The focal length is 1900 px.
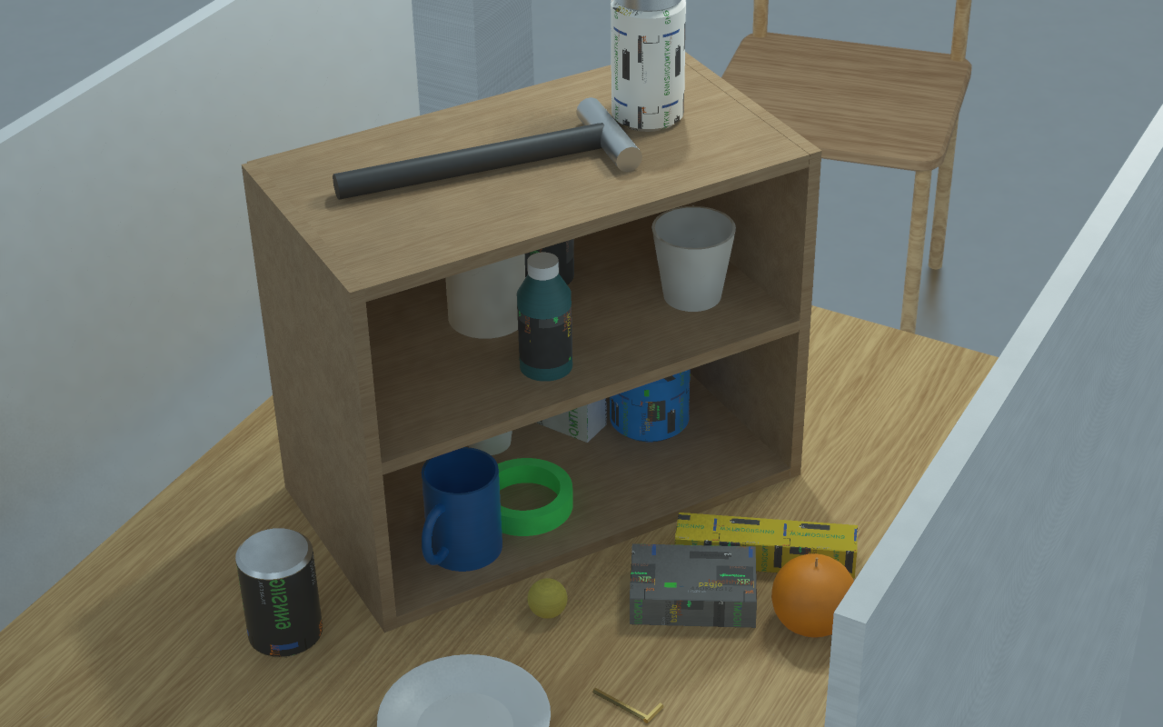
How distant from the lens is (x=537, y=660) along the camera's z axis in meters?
1.854

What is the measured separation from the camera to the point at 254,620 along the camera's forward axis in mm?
1837

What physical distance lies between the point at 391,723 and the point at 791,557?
0.449 m

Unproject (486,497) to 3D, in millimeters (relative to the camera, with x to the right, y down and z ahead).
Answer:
(-95, 134, 1899)

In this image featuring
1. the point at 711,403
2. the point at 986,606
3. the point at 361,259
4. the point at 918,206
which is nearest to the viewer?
the point at 986,606

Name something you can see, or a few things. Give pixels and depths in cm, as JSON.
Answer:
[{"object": "box", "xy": [770, 538], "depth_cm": 194.1}, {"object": "ball", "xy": [547, 598], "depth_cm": 187.7}]

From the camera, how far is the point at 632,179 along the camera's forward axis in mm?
1811

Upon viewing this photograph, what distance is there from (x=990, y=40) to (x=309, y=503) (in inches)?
122.04

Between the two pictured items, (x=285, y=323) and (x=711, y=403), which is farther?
(x=711, y=403)

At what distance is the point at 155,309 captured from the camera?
2.139 meters

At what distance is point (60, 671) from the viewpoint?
1.852 meters

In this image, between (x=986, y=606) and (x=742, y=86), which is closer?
(x=986, y=606)

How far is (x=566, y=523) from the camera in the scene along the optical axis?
2.000 meters

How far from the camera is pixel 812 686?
1819 mm

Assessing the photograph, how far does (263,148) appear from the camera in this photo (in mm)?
2236

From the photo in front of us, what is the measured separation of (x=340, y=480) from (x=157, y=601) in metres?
0.241

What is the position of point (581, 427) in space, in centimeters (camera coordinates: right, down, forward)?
(-0.1, 7.1, 210.5)

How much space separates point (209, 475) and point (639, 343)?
1.709 feet
